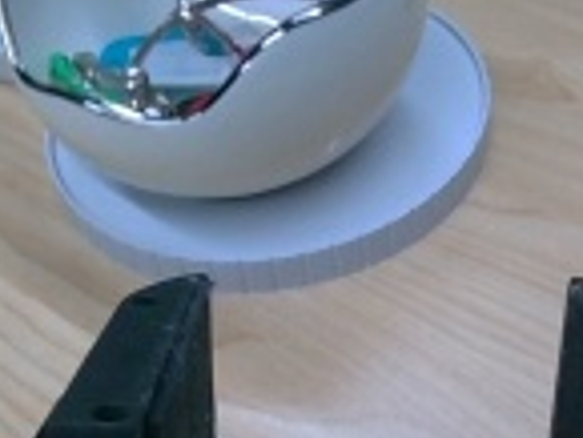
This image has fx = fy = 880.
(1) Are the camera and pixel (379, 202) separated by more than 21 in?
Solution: No.
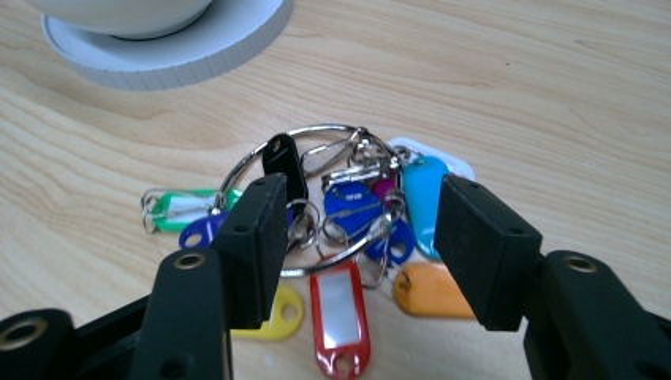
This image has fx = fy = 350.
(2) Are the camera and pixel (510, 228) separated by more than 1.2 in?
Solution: Yes.
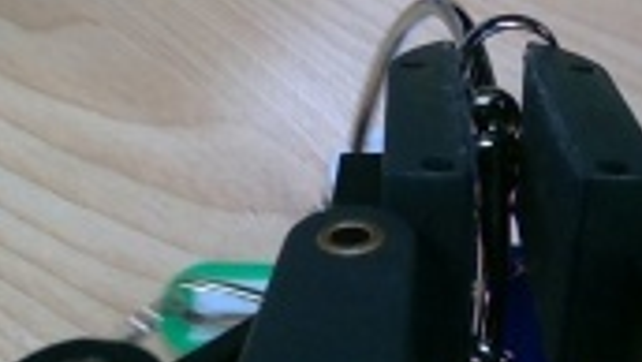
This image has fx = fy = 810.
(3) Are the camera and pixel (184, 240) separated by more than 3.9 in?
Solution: Yes.
